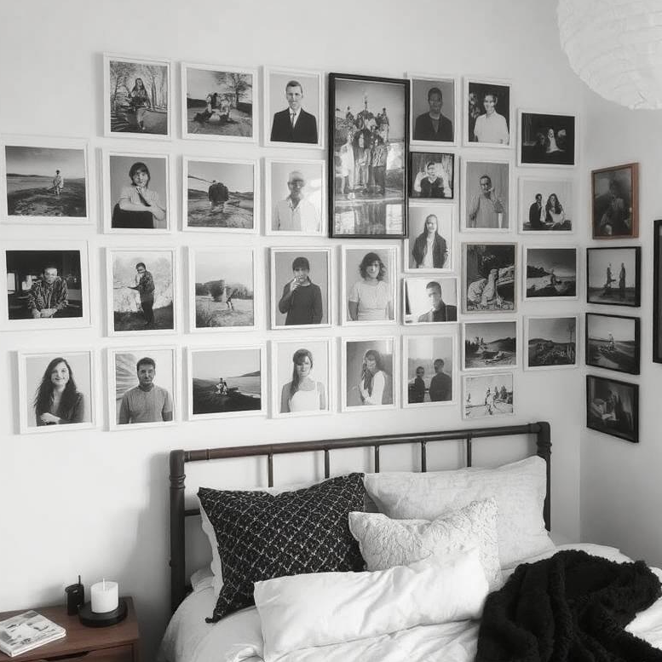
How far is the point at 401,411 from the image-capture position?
3.01 m

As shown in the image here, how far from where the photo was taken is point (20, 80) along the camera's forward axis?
8.16 ft

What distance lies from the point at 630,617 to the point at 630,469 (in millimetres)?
931

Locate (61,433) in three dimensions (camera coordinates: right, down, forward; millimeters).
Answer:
(-894, 338, 2627)

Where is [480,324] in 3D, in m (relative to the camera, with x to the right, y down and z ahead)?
(0.60, -0.03, 3.06)

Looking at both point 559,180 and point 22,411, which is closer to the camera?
point 22,411

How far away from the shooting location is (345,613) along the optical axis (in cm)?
218

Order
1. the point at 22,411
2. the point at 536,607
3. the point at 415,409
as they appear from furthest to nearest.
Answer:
the point at 415,409 > the point at 22,411 > the point at 536,607

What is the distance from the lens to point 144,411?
2701mm

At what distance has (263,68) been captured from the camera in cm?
271

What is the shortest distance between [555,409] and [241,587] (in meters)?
1.54

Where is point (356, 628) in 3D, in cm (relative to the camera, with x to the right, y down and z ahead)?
(7, 82, 217)

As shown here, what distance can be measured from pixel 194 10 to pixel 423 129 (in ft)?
3.06

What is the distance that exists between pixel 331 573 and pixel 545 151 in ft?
6.12

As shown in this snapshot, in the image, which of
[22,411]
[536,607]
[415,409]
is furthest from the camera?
[415,409]

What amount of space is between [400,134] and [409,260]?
481mm

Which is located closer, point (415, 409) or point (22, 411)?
point (22, 411)

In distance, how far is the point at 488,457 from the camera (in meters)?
3.15

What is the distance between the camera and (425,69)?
2911 millimetres

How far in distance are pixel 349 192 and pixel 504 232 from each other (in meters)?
0.69

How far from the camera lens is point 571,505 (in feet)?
10.8

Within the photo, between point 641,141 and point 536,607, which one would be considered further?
point 641,141

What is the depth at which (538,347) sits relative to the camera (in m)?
3.15
